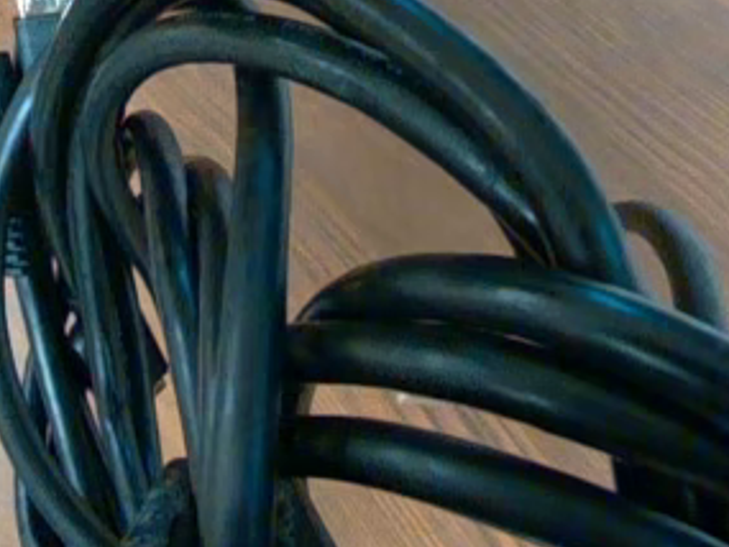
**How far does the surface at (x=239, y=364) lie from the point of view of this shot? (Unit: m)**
Looks like 0.080m.

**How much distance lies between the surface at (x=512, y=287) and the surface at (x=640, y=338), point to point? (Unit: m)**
approx 0.011m

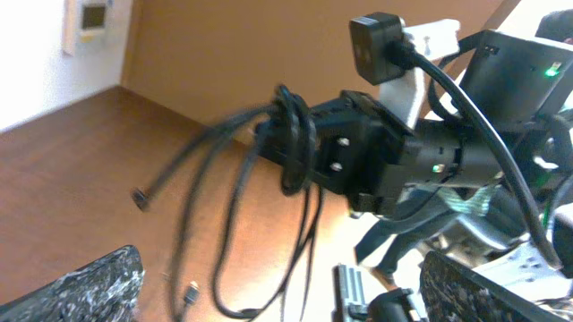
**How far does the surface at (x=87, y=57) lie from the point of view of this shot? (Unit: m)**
Looks like 0.701m.

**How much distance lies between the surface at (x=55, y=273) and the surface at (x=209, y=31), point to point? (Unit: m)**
approx 0.661m

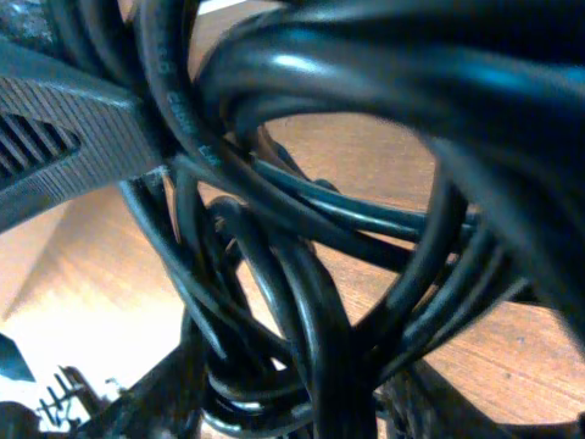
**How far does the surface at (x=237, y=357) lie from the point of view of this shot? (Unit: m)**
Looks like 0.105m.

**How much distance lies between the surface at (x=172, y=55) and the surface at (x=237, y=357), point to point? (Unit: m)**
approx 0.076m

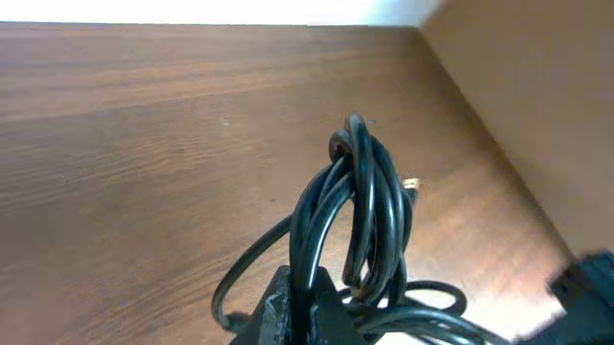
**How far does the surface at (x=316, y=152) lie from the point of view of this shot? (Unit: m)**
Looks like 0.530m.

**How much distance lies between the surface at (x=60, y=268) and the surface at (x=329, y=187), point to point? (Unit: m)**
approx 0.344m

